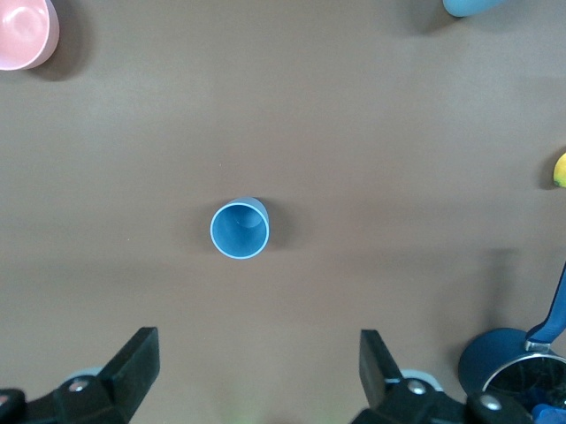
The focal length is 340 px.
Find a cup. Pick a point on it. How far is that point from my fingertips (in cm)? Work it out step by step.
Where the fingertips would meet: pixel (262, 337), depth ≈ 16.4 cm
Cup: pixel (240, 223), depth ≈ 55.9 cm
Ahead = object depth - fingertip depth = 55.9 - 16.4 = 39.5 cm
Right of the fingertips ≈ -6.1 cm
Down from the fingertips ≈ -4.4 cm
Total distance = sqrt(ahead^2 + right^2 + down^2) = sqrt(39.5^2 + (-6.1)^2 + (-4.4)^2) = 40.2 cm
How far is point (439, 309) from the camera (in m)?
0.591
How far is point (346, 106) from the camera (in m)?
0.515
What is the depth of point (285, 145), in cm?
53.0
